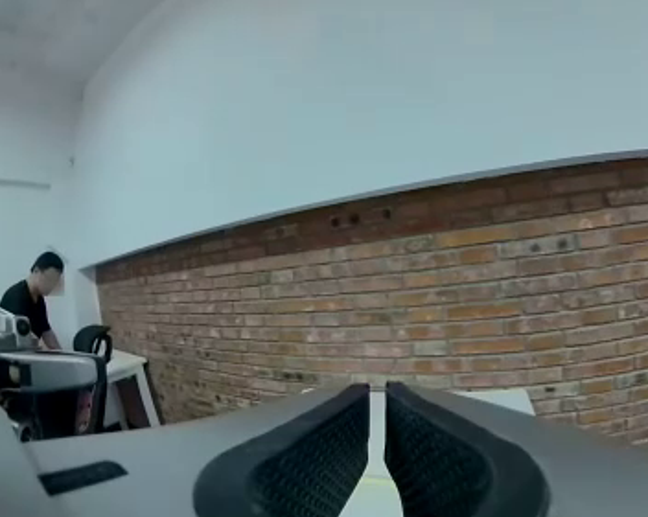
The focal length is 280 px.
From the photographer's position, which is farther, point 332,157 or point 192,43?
point 192,43

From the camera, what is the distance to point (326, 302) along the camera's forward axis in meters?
1.04

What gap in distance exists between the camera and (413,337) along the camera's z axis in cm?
88.9

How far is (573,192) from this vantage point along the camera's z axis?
0.62m

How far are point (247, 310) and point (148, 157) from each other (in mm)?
949

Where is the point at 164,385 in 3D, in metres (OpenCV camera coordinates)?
(-1.060, 0.820, 1.680)

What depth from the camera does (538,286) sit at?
27.05 inches

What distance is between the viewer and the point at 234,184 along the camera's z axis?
3.406ft

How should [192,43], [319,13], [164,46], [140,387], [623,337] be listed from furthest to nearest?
[140,387] → [164,46] → [192,43] → [319,13] → [623,337]

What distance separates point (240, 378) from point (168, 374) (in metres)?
0.69

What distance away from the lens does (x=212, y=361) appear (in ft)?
4.58

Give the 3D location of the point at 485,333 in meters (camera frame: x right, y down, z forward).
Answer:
(0.501, 0.246, 0.773)

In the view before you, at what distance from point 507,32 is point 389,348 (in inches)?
42.79

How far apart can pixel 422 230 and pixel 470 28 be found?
25.86 inches

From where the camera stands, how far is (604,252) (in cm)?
57.8

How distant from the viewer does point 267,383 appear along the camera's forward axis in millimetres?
1217

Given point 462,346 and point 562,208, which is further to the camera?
point 462,346

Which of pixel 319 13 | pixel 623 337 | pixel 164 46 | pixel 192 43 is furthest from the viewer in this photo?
pixel 164 46

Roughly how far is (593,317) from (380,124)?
88.9 centimetres

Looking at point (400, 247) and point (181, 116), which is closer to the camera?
point (400, 247)

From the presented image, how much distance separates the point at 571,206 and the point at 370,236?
0.66m

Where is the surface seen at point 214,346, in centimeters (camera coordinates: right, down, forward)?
(-56.1, 44.4, 138.0)

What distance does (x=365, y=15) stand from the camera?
0.76 meters
